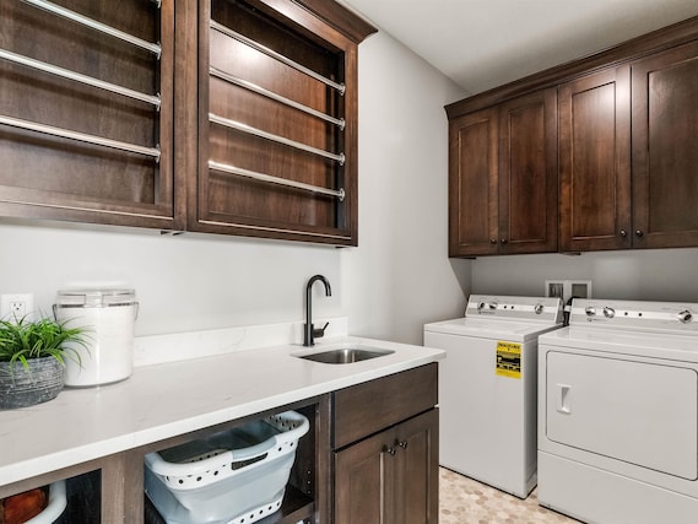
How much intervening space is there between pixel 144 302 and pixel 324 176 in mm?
941

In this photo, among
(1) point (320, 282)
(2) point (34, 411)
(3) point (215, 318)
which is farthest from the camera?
(1) point (320, 282)

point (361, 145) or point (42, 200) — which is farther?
point (361, 145)

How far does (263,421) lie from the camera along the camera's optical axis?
1.32 metres

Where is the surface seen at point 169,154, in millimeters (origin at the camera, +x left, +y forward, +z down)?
(566, 1297, -343)

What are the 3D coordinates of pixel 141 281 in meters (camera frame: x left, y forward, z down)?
(0.73, 1.45, 0.07)

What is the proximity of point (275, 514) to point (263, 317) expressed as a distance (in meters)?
0.83

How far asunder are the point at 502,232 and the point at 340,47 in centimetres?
156

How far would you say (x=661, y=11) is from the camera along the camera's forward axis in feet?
6.91

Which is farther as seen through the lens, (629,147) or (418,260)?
(418,260)

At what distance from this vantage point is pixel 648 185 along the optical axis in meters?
2.09

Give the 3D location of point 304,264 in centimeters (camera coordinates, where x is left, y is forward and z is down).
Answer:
(21, 199, 1)

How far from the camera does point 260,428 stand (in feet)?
4.32

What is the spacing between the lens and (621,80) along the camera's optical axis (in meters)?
2.17

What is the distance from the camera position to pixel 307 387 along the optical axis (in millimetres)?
1164

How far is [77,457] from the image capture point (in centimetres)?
78

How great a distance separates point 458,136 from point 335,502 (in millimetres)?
2477

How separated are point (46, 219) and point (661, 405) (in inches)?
95.4

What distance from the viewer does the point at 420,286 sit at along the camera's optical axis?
269cm

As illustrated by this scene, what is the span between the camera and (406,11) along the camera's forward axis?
87.3 inches

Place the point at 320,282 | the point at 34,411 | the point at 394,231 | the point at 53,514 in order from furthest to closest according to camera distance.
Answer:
the point at 394,231, the point at 320,282, the point at 34,411, the point at 53,514

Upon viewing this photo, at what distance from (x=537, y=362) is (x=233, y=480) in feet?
5.92

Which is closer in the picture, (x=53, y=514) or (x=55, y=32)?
(x=53, y=514)
